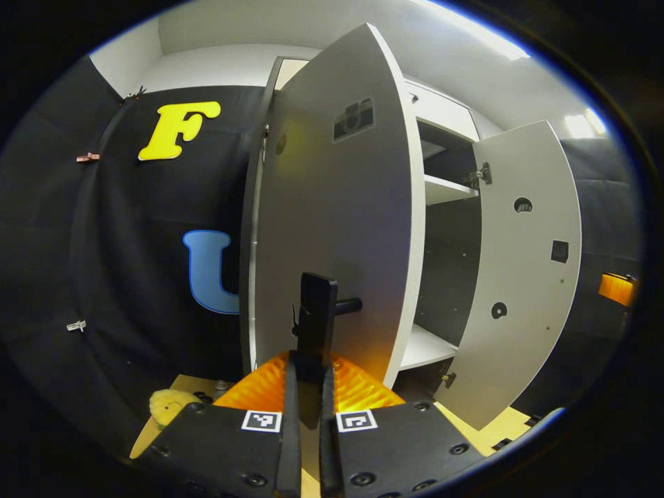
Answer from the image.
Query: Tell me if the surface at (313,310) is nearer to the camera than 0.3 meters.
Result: yes
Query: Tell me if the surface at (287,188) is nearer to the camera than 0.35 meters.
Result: yes
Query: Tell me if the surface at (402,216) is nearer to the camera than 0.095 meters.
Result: no
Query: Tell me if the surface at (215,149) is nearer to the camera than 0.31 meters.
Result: no
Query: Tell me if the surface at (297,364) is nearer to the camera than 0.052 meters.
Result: no
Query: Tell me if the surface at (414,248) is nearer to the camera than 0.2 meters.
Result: yes
